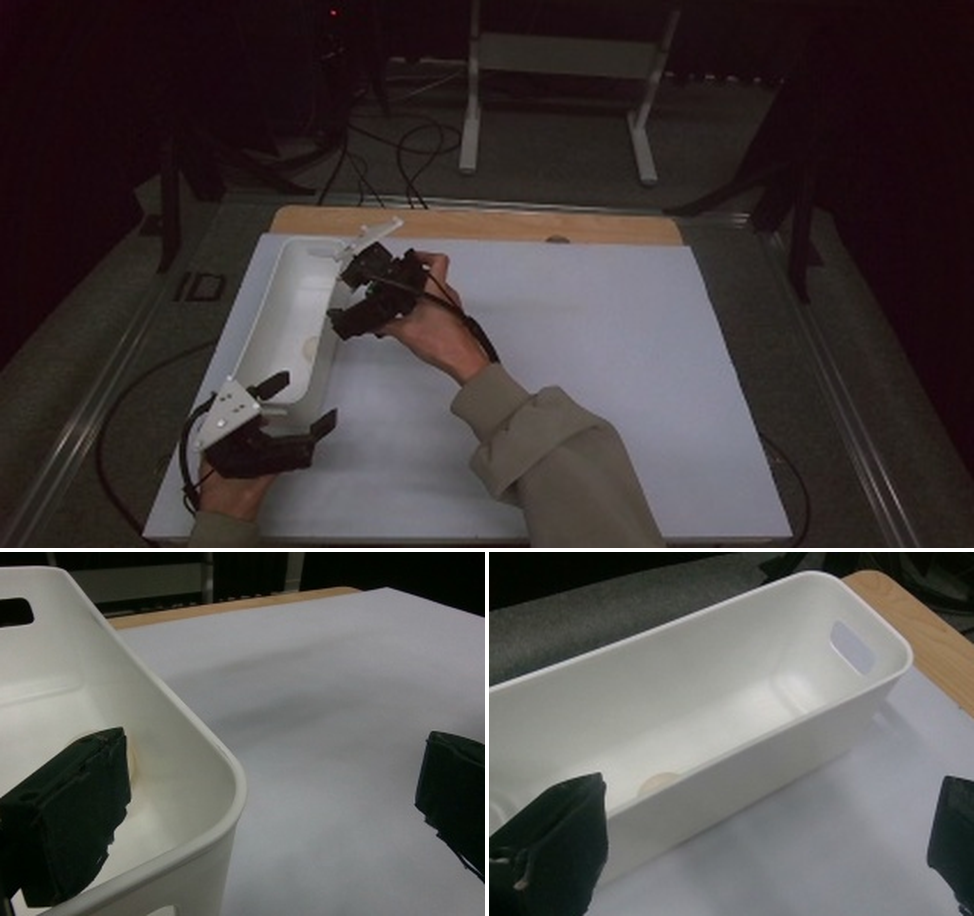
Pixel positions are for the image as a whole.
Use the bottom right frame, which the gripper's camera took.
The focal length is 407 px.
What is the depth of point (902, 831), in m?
0.283
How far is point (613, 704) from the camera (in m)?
0.259
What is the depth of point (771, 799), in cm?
28.8
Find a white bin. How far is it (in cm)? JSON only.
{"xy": [641, 730], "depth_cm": 29.7}
